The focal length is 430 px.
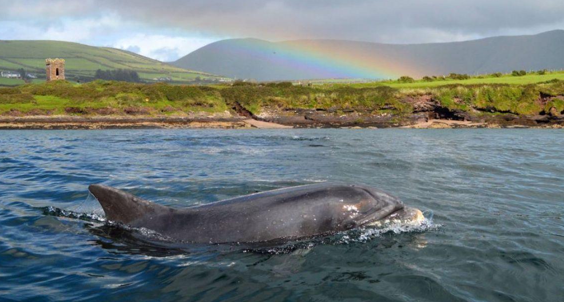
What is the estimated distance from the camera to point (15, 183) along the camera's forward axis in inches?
537

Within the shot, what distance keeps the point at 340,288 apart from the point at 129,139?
95.5 ft

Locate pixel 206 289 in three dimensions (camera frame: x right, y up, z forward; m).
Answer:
(-0.99, -1.82, 5.62)

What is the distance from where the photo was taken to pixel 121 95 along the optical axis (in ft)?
193

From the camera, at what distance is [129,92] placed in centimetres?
6103

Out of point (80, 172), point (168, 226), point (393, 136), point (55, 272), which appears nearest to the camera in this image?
point (55, 272)

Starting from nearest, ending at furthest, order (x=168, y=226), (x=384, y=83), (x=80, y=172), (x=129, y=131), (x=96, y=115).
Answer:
(x=168, y=226) → (x=80, y=172) → (x=129, y=131) → (x=96, y=115) → (x=384, y=83)

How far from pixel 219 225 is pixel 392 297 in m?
3.19

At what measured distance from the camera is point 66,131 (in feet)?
139

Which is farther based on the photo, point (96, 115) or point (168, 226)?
point (96, 115)

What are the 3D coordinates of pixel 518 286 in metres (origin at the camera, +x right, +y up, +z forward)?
(3.20, -1.83, 5.76)

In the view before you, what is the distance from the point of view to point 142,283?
5.74 metres

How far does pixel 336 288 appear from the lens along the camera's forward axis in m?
5.61

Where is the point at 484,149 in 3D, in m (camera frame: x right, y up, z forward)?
(11.48, 0.06, 24.15)

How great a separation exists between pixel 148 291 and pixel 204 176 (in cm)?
934

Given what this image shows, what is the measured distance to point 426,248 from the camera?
7.13 m

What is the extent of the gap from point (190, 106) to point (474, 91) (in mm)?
37944

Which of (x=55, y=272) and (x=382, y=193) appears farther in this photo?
(x=382, y=193)

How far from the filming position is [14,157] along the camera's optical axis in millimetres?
21132

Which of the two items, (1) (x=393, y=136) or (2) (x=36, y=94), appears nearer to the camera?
(1) (x=393, y=136)

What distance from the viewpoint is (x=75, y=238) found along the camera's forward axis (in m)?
7.63

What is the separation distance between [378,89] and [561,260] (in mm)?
56115

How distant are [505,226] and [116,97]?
56.4 m
